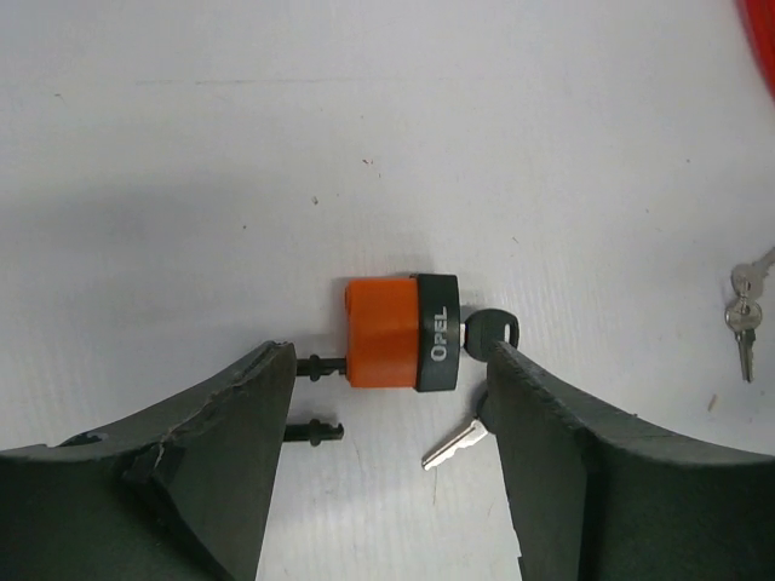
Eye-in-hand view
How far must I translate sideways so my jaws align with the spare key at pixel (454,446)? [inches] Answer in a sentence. The lateral offset of the spare key at pixel (454,446) from the gripper fingertips is 1.1in to the right.
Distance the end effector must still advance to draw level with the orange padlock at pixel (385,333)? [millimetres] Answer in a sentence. Measured along the approach axis, the fingertips are short of the orange padlock at pixel (385,333) by 20mm.
